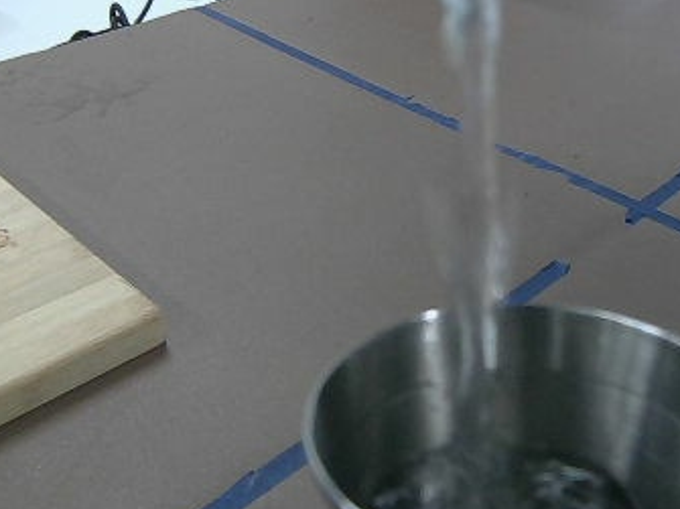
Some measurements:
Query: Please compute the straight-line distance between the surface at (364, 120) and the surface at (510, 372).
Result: roughly 17.4in
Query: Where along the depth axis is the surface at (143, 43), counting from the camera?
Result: 26.5in from the camera.
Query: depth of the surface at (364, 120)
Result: Approximately 22.7in.
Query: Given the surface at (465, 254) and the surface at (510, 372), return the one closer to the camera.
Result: Looks like the surface at (510, 372).
